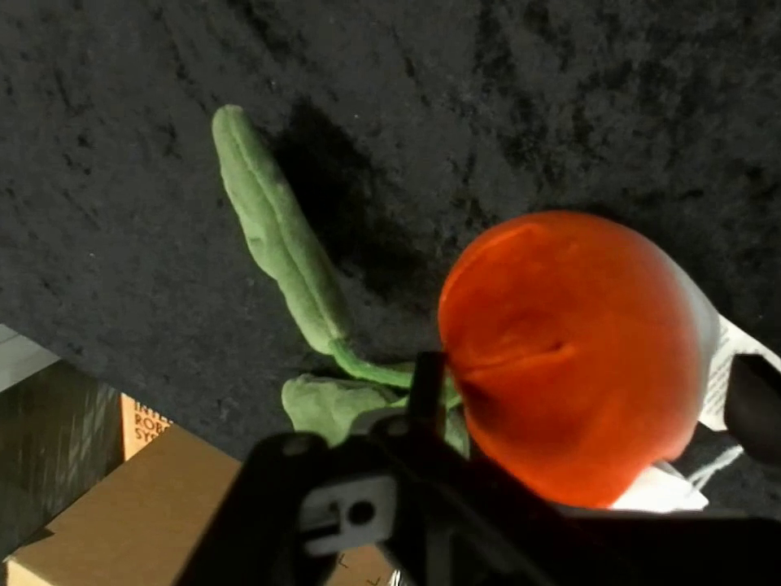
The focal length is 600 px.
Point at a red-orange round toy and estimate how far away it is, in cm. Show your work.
Pixel: (565, 325)
Edges: (464, 250), (681, 452)
Size in the image = √((681 − 464)² + (452 − 250)²) = 296 px
Real size ≈ 7.8 cm
Depth = focal length × real size ÷ size in the image = 600 × 7.8 ÷ 296 = 15.8 cm
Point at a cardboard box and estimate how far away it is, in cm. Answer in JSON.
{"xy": [134, 522], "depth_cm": 65.8}
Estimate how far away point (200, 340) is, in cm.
27.7
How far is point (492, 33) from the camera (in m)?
0.184
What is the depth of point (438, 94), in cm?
19.7
